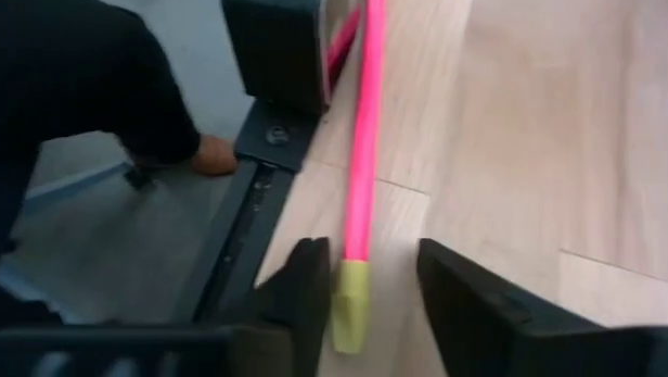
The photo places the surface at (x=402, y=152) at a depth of 11.7 cm.
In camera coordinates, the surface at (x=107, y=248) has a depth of 61.8 cm.
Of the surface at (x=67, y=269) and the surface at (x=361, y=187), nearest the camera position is the surface at (x=361, y=187).
